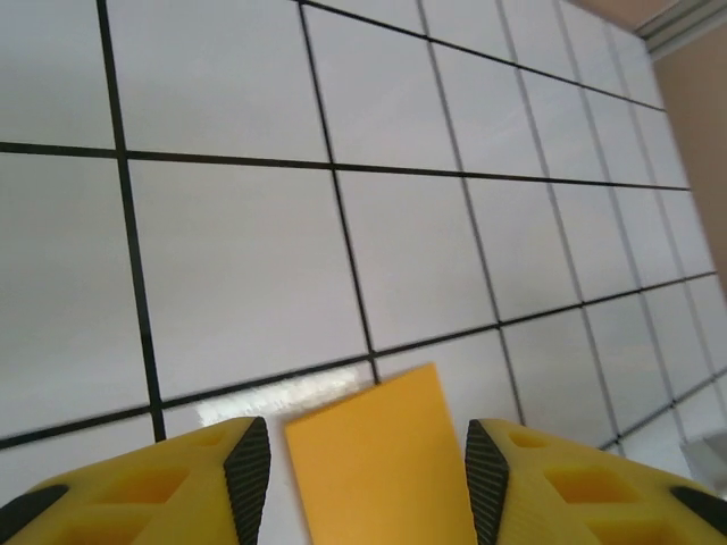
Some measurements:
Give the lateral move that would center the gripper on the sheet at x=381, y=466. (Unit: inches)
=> right by 0.3 inches
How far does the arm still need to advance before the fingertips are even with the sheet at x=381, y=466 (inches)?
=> 3.1 inches
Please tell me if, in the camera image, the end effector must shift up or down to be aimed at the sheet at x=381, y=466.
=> down
